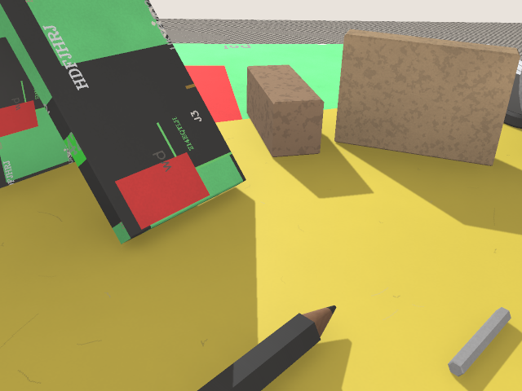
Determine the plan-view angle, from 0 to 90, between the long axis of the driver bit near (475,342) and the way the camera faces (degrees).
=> 45°.
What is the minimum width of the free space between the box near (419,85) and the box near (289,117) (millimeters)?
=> 12 millimeters.
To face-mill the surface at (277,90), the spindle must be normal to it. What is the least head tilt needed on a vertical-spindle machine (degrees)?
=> 0°.
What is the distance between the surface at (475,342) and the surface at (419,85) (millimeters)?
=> 138 millimeters.
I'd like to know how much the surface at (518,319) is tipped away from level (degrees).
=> 0°.
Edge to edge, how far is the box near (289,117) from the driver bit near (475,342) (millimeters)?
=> 123 millimeters.
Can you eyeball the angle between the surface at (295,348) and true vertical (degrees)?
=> 30°.
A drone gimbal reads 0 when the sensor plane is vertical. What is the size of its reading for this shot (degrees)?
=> 29°.
